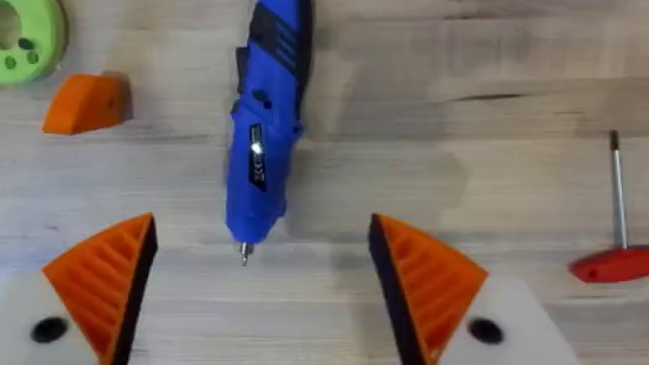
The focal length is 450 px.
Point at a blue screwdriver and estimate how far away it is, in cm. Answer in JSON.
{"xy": [274, 58], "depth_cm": 32.2}
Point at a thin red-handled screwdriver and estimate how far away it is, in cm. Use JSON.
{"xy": [620, 264], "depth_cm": 36.7}
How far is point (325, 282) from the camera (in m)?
0.407
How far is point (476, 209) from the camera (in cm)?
37.9
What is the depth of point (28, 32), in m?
0.345
